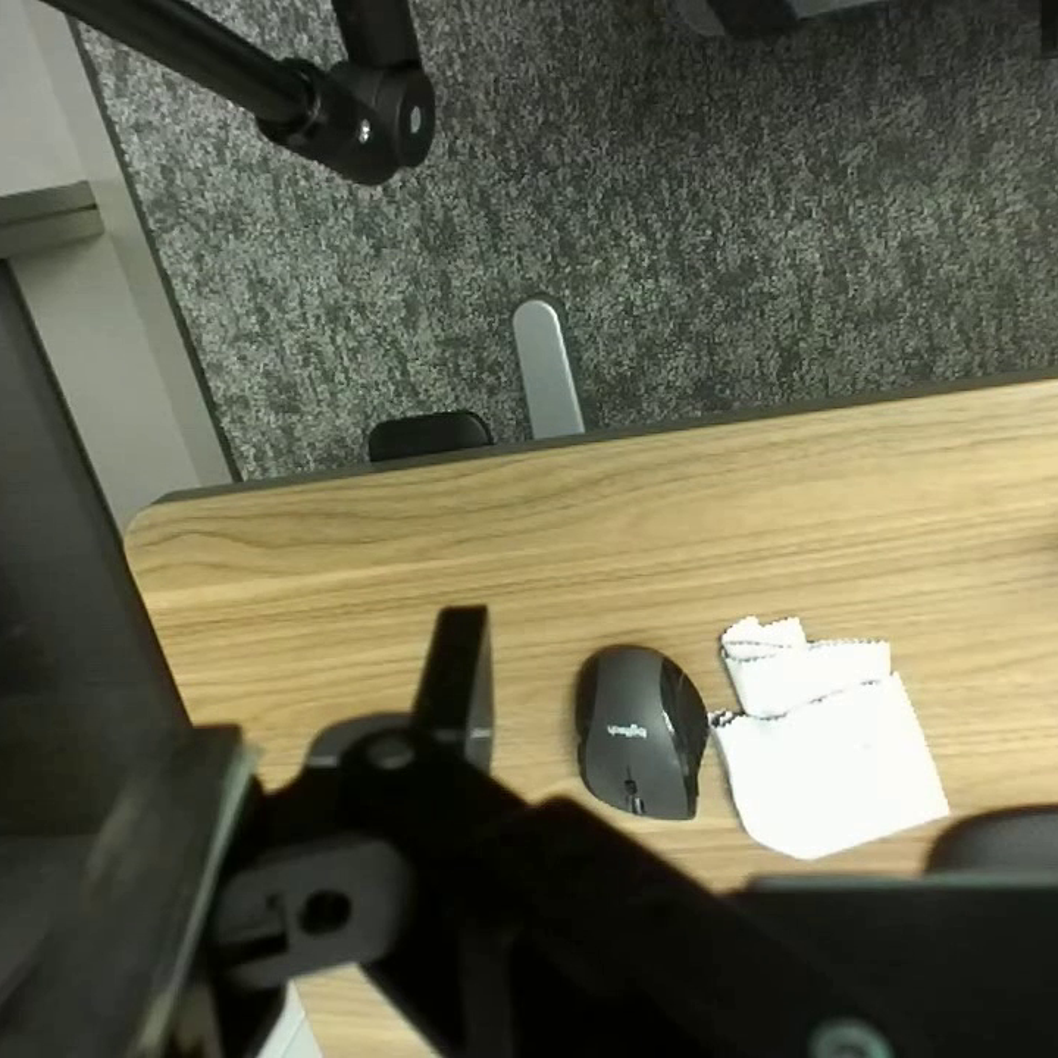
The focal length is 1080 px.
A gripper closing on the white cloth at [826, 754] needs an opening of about 101mm.
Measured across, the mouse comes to 69mm.
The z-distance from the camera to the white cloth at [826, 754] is 564mm.
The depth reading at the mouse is 555mm.
